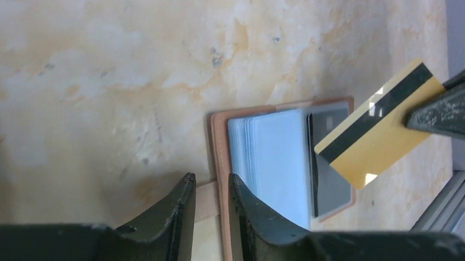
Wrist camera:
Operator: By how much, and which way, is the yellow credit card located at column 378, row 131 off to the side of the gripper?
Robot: About 11.6 centimetres to the right.
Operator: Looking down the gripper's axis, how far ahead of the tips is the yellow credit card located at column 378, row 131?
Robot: About 4.4 centimetres, forward only.
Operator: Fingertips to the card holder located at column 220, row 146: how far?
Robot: 2.4 centimetres.
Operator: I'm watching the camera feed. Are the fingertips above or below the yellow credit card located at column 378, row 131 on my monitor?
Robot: In the photo, the fingertips are below the yellow credit card located at column 378, row 131.
